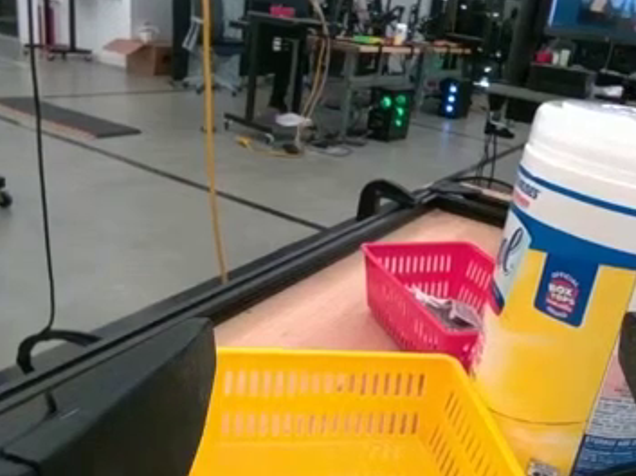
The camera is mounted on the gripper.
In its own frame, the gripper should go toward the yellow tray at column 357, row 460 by 12 mm left and 176 mm down.
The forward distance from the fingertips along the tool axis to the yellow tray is 168 mm.
